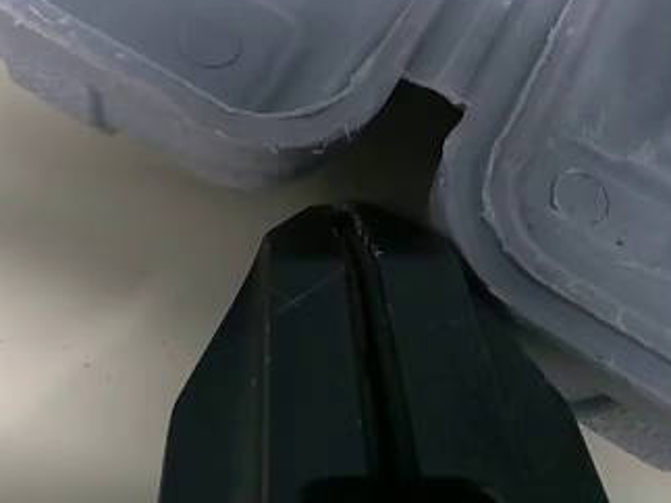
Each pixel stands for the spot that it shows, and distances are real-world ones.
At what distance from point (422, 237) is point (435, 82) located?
0.053 ft

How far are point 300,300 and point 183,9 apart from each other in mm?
43

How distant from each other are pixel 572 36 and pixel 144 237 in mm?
55

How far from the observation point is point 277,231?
0.09 meters

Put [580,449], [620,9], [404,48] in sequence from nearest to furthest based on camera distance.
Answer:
[580,449] → [404,48] → [620,9]

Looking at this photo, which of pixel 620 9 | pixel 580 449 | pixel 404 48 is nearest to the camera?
pixel 580 449

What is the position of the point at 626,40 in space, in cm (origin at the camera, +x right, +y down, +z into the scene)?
(3.8, -2.8, 10.8)

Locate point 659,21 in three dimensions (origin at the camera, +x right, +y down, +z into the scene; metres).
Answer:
(0.044, -0.031, 0.112)

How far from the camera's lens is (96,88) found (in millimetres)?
85

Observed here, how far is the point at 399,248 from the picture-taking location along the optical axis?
3.18 inches

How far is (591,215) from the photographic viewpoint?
0.09 meters

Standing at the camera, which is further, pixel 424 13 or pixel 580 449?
pixel 424 13

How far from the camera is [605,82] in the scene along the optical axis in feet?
0.34

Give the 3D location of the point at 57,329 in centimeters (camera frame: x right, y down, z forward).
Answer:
(-3.2, 0.9, 9.3)

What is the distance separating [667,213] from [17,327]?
7.8 cm

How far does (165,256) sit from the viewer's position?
0.10 meters

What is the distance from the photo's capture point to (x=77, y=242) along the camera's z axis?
9.5cm

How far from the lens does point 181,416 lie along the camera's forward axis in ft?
0.21

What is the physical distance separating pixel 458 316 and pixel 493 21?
37 mm

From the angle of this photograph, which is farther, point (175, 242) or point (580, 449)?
point (175, 242)

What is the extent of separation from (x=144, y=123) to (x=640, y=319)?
5.4cm

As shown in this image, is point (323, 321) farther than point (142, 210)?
No

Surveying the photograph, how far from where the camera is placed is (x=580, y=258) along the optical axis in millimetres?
84
